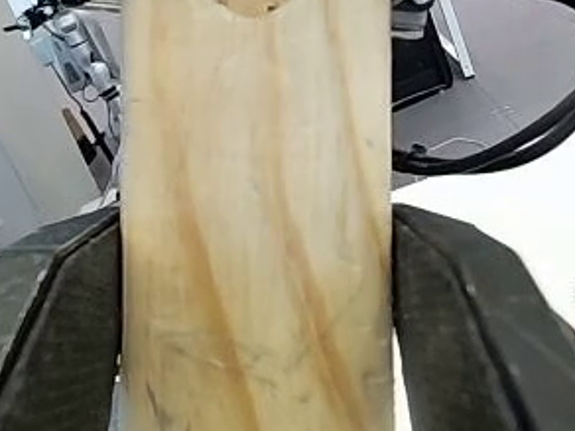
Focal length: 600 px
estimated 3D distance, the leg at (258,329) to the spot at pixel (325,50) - 4cm
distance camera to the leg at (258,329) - 8cm
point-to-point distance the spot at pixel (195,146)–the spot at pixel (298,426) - 4cm
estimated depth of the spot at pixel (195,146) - 8cm
